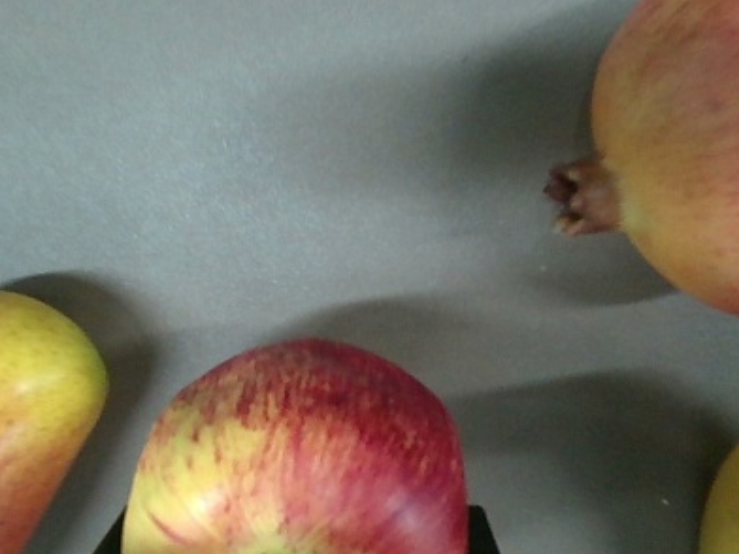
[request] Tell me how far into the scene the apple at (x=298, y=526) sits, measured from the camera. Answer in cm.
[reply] 11.9 centimeters
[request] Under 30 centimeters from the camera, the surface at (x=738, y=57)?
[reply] yes
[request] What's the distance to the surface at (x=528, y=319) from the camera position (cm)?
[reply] 19.0 centimeters
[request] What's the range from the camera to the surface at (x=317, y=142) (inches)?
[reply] 7.4 inches
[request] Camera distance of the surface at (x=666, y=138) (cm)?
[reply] 12.7 centimeters
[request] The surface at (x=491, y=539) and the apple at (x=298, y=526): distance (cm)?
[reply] 4.2 centimeters
